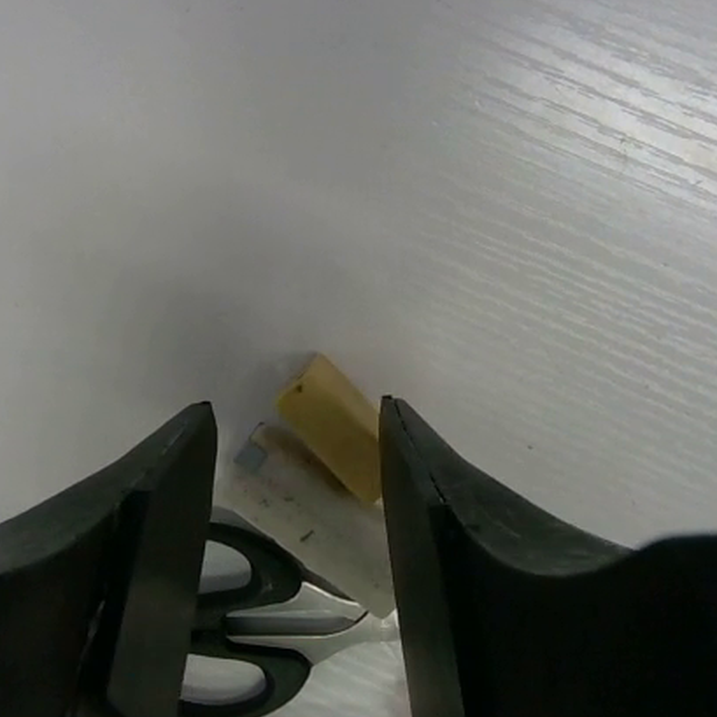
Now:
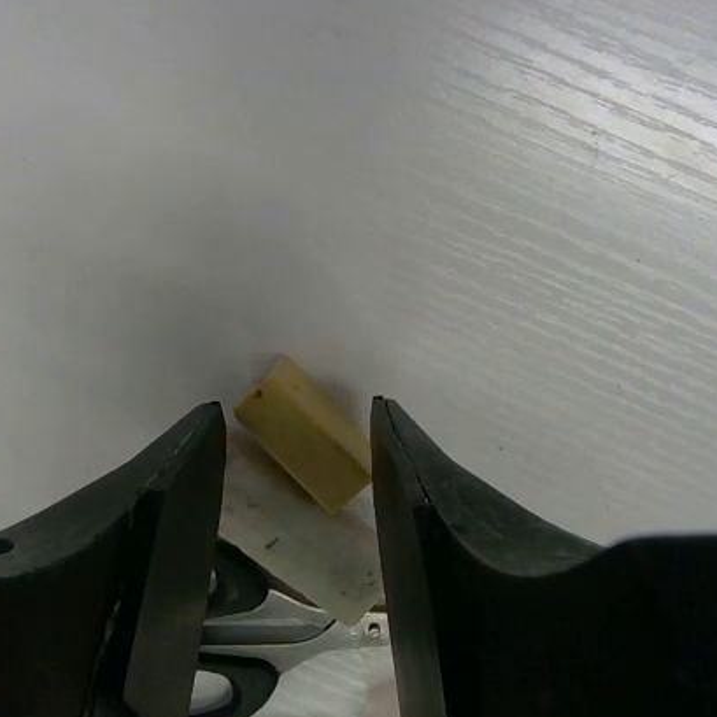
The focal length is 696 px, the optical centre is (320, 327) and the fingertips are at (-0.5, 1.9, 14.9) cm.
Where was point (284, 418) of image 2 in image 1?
[323, 412]
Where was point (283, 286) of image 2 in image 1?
[316, 288]
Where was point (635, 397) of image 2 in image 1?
[663, 398]
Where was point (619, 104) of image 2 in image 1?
[648, 112]
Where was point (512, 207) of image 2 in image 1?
[542, 212]
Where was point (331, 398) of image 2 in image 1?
[365, 395]
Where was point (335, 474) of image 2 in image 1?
[370, 468]
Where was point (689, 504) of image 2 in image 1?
out of view
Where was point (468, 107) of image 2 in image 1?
[500, 115]
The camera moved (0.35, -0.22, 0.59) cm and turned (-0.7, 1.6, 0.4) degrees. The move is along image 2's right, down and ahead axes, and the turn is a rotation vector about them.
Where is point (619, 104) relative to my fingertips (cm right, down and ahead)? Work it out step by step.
In image 1: (648, 112)
Lens distortion: small
Without the rotation = (648, 112) rotated by (0.7, -1.6, -0.4) degrees = (624, 103)
Disparity in x = 624 - 619 = 5 px, too small to triangulate
Depth by eye ≈ 14.7 cm
Right of the camera = (x - centre x) * depth / focal length = (619 - 320) * 14.7 / 696 = 6.3 cm
Down from the camera = (y - centre y) * depth / focal length = (104 - 327) * 14.7 / 696 = -4.7 cm
Offset = (right, down, depth) - fingertips = (6.3, -4.7, 14.7) - (-0.5, 1.9, 14.9) = (6.8, -6.6, -0.2) cm
If I closed now, would that point be between the fingertips? no
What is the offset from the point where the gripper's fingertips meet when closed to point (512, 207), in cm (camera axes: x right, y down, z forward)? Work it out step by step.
In image 1: (542, 212)
Lens distortion: small
Without the rotation = (542, 212) rotated by (0.7, -1.6, -0.4) degrees = (520, 203)
Disparity in x = 520 - 512 = 8 px, too small to triangulate
Depth by eye ≈ 15.3 cm
Right of the camera = (x - centre x) * depth / focal length = (512 - 320) * 15.3 / 696 = 4.2 cm
Down from the camera = (y - centre y) * depth / focal length = (207 - 327) * 15.3 / 696 = -2.6 cm
Offset = (right, down, depth) - fingertips = (4.2, -2.6, 15.3) - (-0.5, 1.9, 14.9) = (4.7, -4.5, 0.4) cm
If I closed now, would that point be between the fingertips? no
